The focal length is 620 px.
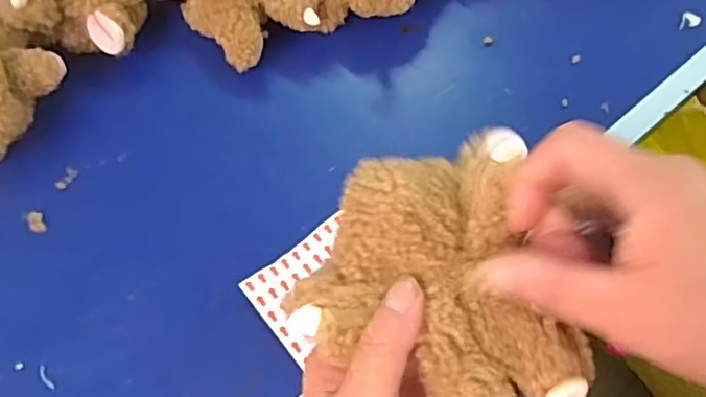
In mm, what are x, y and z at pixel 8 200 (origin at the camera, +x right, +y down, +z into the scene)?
(-241, 1, 445)

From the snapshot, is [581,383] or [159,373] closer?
[581,383]

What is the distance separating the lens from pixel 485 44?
1.556 feet

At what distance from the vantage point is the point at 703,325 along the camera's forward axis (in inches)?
8.48

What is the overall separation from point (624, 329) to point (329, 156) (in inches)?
10.31

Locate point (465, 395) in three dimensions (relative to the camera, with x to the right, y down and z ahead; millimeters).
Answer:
(45, 79, 246)

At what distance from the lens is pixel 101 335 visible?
0.393 m

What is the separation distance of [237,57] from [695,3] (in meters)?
0.354

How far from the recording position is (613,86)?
445 mm

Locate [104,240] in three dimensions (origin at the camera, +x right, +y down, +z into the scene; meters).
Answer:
(-0.166, 0.029, 0.421)

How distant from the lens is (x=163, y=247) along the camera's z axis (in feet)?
1.352

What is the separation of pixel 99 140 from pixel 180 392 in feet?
0.651

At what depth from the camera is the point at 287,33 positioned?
484 mm

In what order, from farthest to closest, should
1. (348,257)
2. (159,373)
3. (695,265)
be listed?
(159,373) → (348,257) → (695,265)

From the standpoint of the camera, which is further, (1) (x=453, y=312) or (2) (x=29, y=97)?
(2) (x=29, y=97)

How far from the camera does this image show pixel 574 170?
9.07 inches

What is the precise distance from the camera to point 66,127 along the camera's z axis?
46.7 centimetres

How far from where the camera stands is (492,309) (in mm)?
257

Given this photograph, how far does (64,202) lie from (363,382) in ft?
0.955

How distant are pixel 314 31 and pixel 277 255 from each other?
0.608 feet

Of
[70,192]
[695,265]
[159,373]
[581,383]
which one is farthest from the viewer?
[70,192]

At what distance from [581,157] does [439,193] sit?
6.5 cm

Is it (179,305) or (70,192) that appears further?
(70,192)
